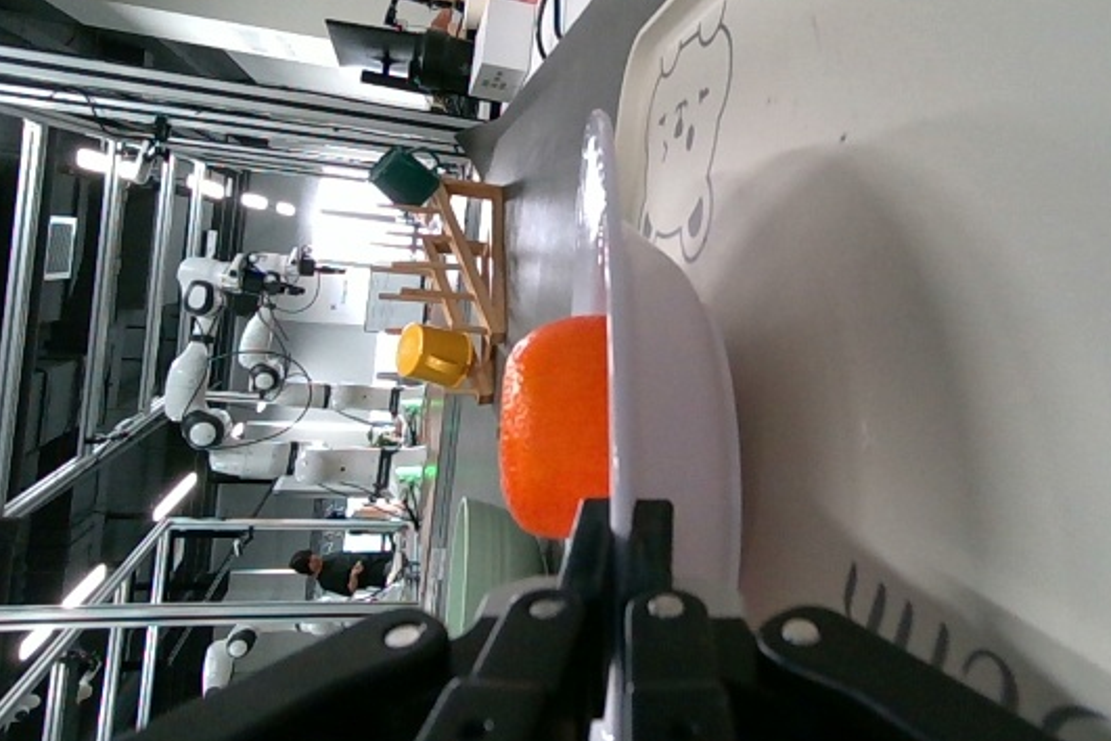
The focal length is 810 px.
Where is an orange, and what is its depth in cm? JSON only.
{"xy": [557, 379], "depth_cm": 21.9}
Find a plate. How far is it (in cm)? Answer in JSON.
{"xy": [672, 400], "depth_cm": 17.4}
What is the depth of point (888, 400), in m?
0.17
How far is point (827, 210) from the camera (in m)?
0.21
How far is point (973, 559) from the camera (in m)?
0.14
